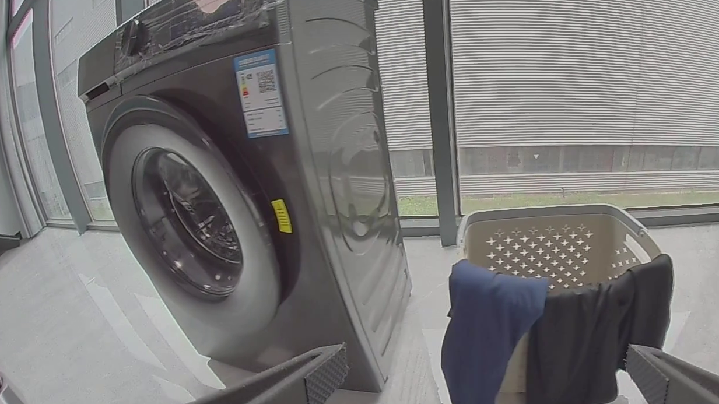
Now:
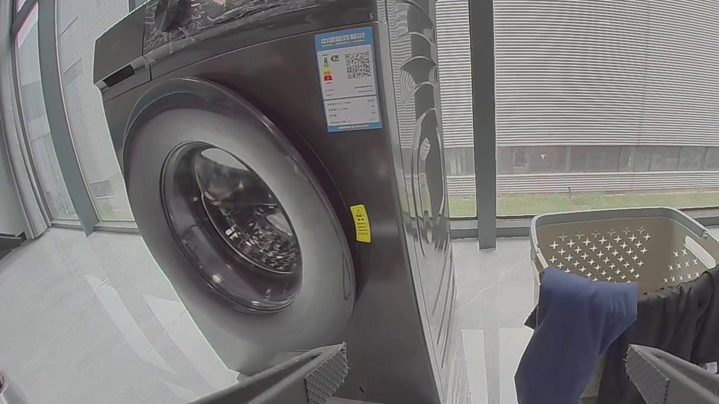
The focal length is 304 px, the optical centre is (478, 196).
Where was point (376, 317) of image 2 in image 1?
[308, 302]
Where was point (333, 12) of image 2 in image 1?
[249, 37]
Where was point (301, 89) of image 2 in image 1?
[228, 103]
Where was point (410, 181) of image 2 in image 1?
[327, 182]
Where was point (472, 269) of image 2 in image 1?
[431, 265]
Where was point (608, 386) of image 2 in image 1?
[532, 382]
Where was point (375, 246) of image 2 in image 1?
[298, 238]
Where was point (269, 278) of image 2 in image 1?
[226, 268]
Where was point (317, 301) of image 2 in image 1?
[254, 286]
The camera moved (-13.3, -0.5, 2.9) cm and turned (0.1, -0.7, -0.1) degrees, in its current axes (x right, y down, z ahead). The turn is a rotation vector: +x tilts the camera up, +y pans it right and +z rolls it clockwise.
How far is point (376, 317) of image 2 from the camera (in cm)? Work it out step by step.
Same point in image 1: (308, 302)
Lens distortion: too large to triangulate
Depth by eye ~ 44.8 cm
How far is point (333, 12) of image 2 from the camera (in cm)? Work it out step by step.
Same point in image 1: (249, 37)
Lens distortion: too large to triangulate
Depth by eye ~ 26.6 cm
